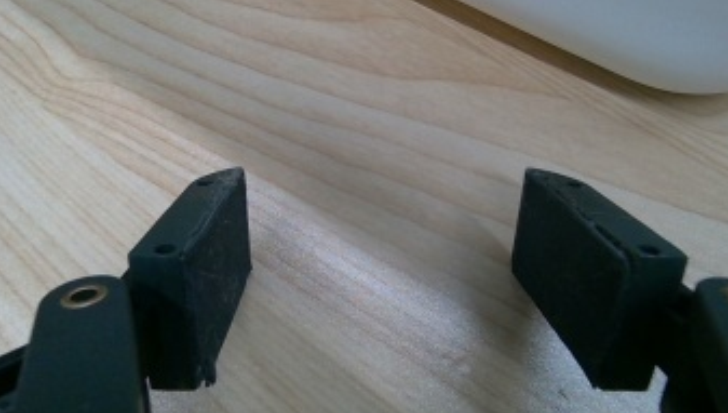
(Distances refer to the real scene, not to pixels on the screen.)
- range the point at 696,94 to the point at 284,200: 11.7 centimetres
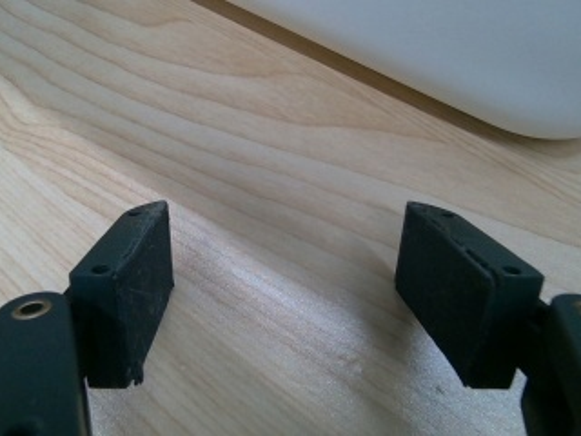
- range the point at 460,31 to the point at 569,278: 7.3 centimetres
